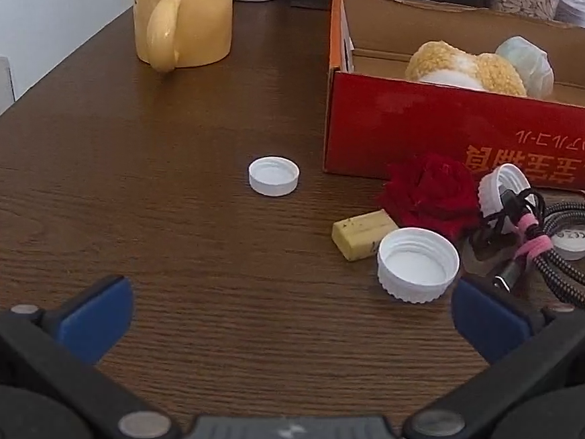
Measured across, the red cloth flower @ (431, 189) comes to 5.2 cm.
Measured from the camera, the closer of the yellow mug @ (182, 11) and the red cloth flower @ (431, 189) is the red cloth flower.
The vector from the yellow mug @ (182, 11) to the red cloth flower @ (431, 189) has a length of 27.2 cm.
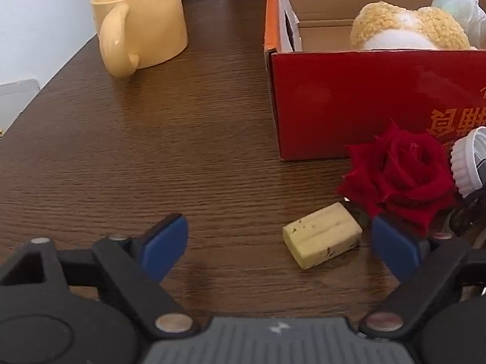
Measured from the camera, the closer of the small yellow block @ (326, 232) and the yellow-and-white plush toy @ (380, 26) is the small yellow block.
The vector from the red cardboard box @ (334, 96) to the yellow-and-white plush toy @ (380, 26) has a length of 9.4 cm.
